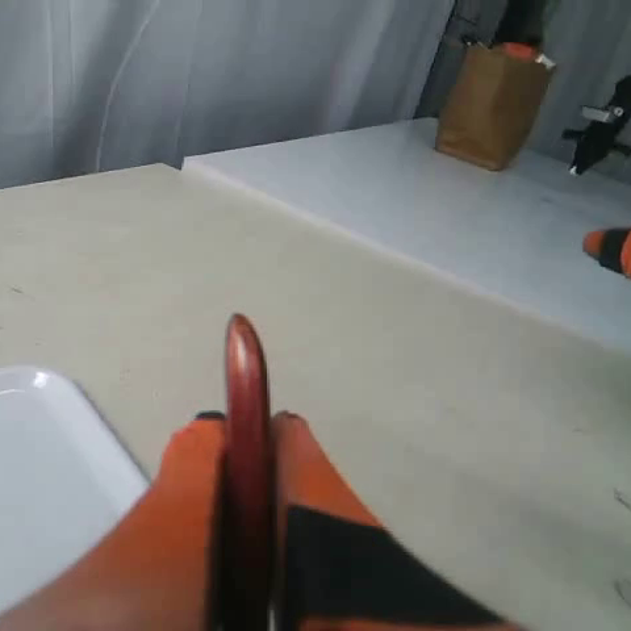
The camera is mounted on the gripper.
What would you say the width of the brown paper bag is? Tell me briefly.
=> That'd be about 0.19 m.
